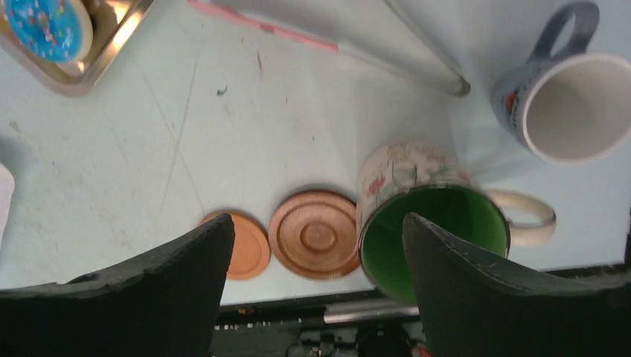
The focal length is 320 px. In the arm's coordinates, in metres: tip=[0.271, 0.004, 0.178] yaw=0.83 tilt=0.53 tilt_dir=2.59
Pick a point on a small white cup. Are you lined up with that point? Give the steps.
Small white cup: at (573, 105)
Going straight down, the gripper lands at: (338, 134)
Offset right in the image ~ 0.164 m
Offset up in the image ~ 0.038 m
Image right, in the arm's axes = (cos(yaw), sin(yaw)) = (cos(0.83), sin(0.83)) = (0.675, 0.738)
Image up, in the arm's axes = (-sin(yaw), cos(yaw)) = (-0.738, 0.675)
Move = offset right * image right + offset up * image up = 0.164 * (0.675, 0.738) + 0.038 * (-0.738, 0.675) = (0.083, 0.147) m
Target = tip + move = (0.271, 0.004) + (0.083, 0.147) = (0.354, 0.151) m
Length of the move = sqrt(0.083**2 + 0.147**2) = 0.169 m
Lined up (within 0.02 m)? 0.169 >= 0.02, so no
